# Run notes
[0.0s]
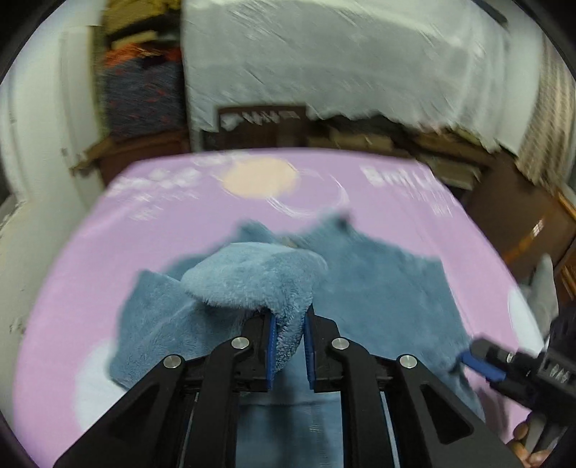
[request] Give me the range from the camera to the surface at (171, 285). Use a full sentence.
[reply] In this image, the depth of the surface at (171, 285) is roughly 19.9 cm.
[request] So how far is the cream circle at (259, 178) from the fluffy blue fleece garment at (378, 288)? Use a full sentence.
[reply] A straight line from the cream circle at (259, 178) to the fluffy blue fleece garment at (378, 288) would be 31.1 cm long.
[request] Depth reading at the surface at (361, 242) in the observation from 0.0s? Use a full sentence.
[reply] The surface at (361, 242) in the observation from 0.0s appears at a camera distance of 28.4 cm.
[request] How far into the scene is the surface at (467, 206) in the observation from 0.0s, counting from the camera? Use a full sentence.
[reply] The scene depth at the surface at (467, 206) in the observation from 0.0s is 127.9 cm.
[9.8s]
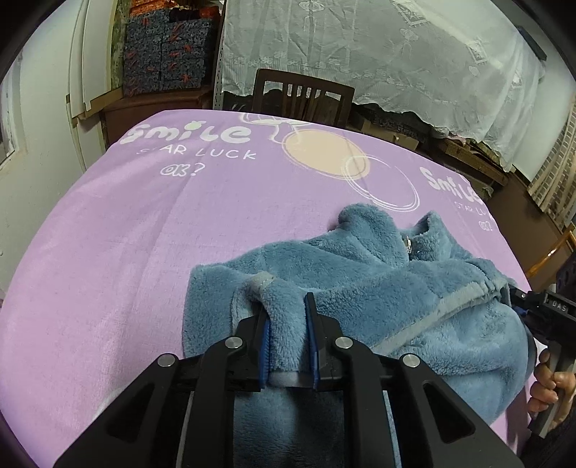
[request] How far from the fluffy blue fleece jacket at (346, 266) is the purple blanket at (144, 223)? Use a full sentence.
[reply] Taking depth into account, the purple blanket at (144, 223) and the fluffy blue fleece jacket at (346, 266) are 19.1 cm apart.
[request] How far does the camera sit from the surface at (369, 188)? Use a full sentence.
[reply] Measured from the camera, the surface at (369, 188) is 30.6 cm away.
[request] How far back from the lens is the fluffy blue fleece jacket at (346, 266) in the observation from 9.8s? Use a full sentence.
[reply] From the look of it, the fluffy blue fleece jacket at (346, 266) in the observation from 9.8s is 16.3 cm from the camera.
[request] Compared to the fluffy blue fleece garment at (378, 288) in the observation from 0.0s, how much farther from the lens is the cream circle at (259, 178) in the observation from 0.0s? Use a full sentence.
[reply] Compared with the fluffy blue fleece garment at (378, 288) in the observation from 0.0s, the cream circle at (259, 178) in the observation from 0.0s is farther from the lens by 19.0 cm.
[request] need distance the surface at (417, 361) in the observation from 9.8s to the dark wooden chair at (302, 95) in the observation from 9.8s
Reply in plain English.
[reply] Straight-line distance, the surface at (417, 361) in the observation from 9.8s to the dark wooden chair at (302, 95) in the observation from 9.8s: 83.1 cm.
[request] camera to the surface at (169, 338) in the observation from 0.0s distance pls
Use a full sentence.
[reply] The surface at (169, 338) in the observation from 0.0s has a depth from the camera of 15.8 cm.
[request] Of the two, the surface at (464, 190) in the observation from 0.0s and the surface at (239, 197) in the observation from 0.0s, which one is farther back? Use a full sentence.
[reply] Given the surface at (464, 190) in the observation from 0.0s and the surface at (239, 197) in the observation from 0.0s, the farther one from the lens is the surface at (464, 190) in the observation from 0.0s.
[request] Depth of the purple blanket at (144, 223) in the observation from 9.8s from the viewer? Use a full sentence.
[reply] The distance between the lens and the purple blanket at (144, 223) in the observation from 9.8s is 18.4 cm.
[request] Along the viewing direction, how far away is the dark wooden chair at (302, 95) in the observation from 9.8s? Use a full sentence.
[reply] The depth of the dark wooden chair at (302, 95) in the observation from 9.8s is 66.2 cm.
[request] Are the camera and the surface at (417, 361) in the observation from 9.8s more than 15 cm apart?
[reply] No
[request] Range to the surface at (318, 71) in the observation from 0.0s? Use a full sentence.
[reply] The surface at (318, 71) in the observation from 0.0s lies at roughly 75.1 cm from the camera.
